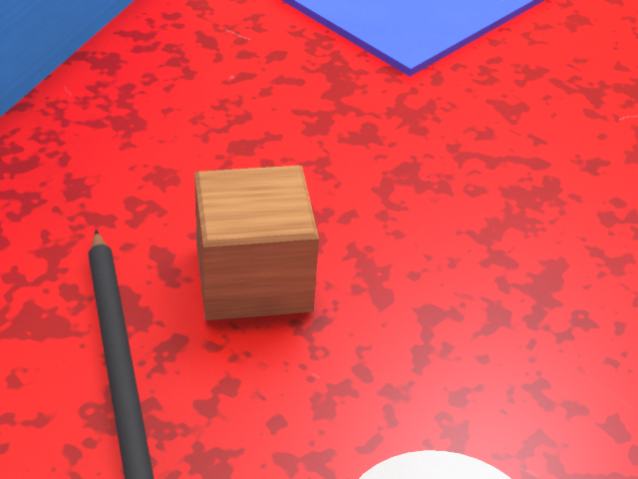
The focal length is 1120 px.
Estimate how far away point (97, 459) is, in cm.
32.2
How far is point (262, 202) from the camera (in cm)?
35.4
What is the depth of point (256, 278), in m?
0.353
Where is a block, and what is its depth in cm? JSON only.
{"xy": [255, 241], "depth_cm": 34.2}
